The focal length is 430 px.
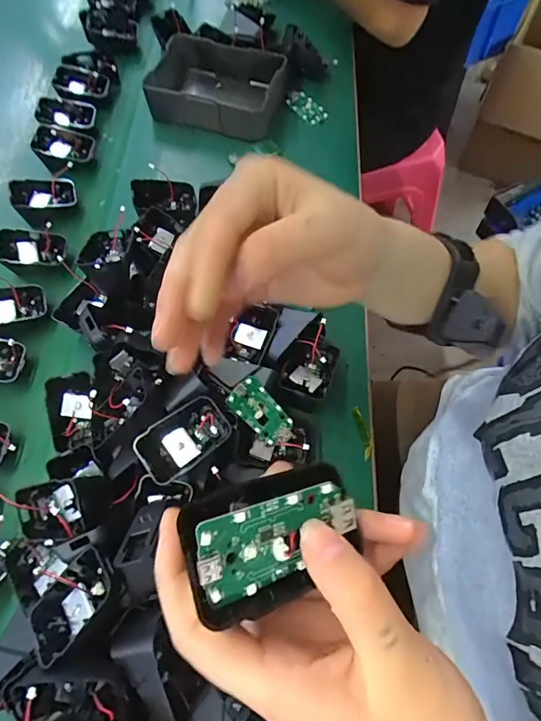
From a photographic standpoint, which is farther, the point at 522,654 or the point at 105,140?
the point at 105,140

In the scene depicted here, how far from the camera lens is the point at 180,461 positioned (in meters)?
0.340

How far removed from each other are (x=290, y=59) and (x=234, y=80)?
0.082m

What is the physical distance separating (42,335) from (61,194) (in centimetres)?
18.6

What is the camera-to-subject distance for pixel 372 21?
0.584 metres

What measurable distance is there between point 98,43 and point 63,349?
1.735 ft

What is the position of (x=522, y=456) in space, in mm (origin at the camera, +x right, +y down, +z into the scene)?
(138, 53, 236)

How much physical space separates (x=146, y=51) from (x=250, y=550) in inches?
29.43

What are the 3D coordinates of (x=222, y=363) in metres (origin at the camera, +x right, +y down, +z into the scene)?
(-0.042, 0.002, 0.380)

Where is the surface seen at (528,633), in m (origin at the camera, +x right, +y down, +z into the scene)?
(0.136, 0.144, 0.227)

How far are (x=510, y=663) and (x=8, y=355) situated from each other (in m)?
0.478

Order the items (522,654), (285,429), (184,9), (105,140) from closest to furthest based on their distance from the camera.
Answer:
(522,654) → (285,429) → (105,140) → (184,9)

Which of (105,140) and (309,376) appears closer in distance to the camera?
(309,376)

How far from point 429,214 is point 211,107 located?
0.649 meters

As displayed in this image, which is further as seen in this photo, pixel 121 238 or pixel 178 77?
pixel 178 77

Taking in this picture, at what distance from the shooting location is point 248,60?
1.937 ft

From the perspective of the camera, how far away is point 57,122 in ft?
1.871

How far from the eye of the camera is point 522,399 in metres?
0.245

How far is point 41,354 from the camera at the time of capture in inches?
17.84

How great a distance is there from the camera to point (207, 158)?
55.4 centimetres

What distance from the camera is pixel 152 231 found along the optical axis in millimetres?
457

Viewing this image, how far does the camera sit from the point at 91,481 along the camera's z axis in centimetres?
34.8

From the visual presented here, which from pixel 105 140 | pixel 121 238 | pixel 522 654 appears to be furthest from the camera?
pixel 105 140
